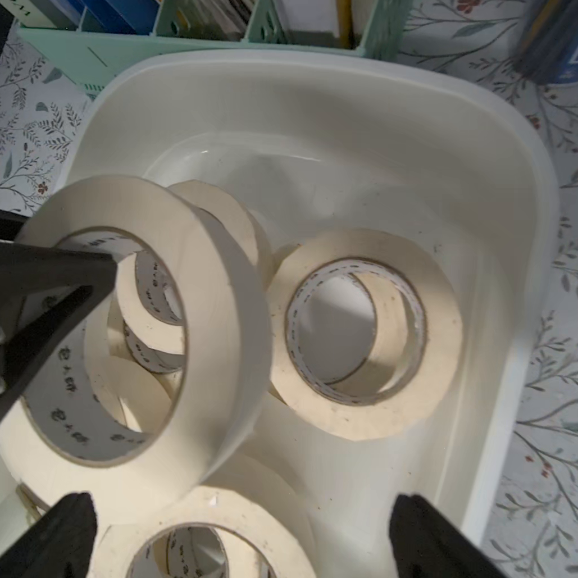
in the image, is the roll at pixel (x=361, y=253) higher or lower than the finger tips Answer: The roll at pixel (x=361, y=253) is higher in the image.
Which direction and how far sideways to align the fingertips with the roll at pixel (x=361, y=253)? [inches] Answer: Something like 2.7 in right.
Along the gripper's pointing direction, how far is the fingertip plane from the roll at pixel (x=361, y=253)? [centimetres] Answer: 15.5 cm in the pointing direction.
